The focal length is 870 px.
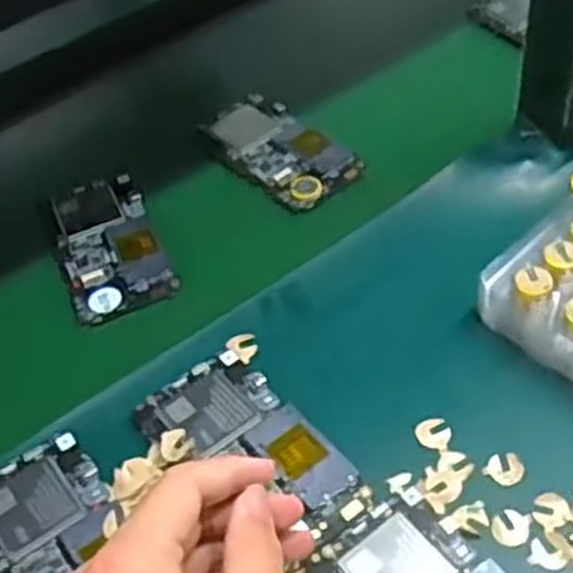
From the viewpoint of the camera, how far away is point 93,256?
1.864ft

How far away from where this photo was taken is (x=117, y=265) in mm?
560

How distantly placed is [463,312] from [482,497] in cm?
11.6

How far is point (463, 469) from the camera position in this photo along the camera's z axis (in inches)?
17.09

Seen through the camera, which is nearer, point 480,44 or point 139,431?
point 139,431

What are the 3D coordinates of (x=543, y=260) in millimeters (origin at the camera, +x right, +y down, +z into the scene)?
(142, -15, 477)

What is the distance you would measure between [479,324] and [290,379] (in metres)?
0.113

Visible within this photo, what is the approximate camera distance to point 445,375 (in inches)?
18.59

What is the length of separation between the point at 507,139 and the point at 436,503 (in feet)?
0.881

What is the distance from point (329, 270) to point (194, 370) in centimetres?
10.4

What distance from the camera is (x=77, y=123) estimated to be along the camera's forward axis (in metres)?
0.803

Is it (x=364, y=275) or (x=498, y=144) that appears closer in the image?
(x=364, y=275)

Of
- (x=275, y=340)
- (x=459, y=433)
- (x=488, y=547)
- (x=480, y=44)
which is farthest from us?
(x=480, y=44)

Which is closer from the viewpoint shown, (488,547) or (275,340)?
(488,547)

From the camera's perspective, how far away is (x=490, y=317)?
486 millimetres

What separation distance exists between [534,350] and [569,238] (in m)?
0.069

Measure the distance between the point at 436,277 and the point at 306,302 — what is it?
8.0cm

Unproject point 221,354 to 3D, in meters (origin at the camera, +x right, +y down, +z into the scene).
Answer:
(-0.037, 0.038, 0.492)

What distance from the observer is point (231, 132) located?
2.103 feet

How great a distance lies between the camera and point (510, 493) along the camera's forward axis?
0.425m

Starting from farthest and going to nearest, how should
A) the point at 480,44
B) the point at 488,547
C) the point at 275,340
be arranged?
the point at 480,44 → the point at 275,340 → the point at 488,547

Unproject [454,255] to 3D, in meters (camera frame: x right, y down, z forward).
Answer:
(0.103, -0.019, 0.531)

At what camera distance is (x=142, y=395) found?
0.478 meters
